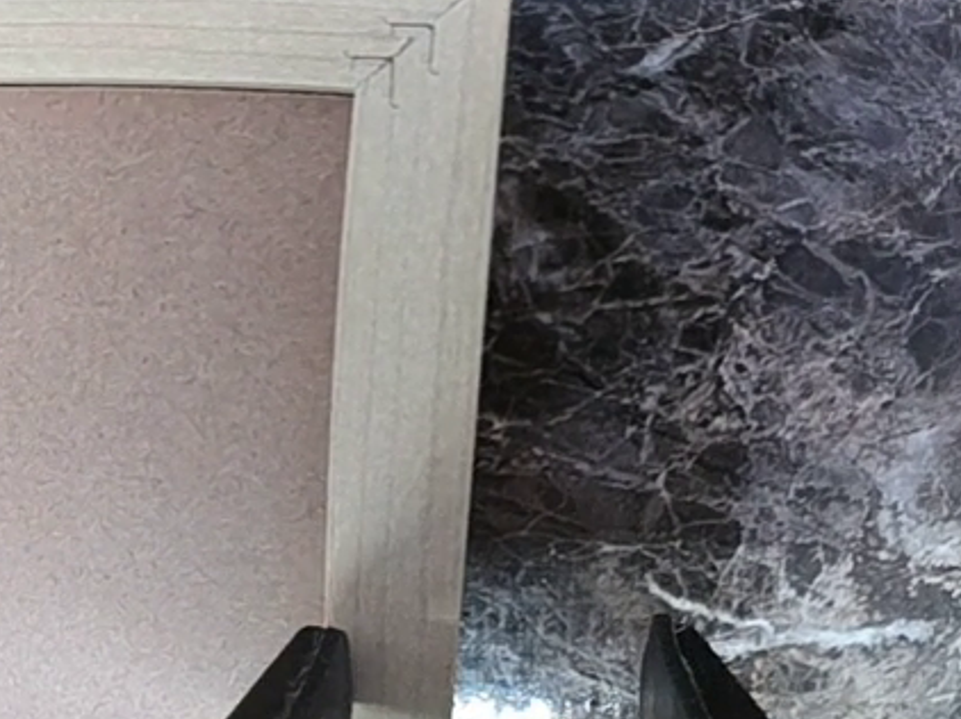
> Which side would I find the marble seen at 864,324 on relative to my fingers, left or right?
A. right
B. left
A
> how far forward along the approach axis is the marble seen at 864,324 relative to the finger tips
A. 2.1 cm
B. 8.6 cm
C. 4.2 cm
C
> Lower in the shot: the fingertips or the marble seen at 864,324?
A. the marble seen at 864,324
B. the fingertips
B
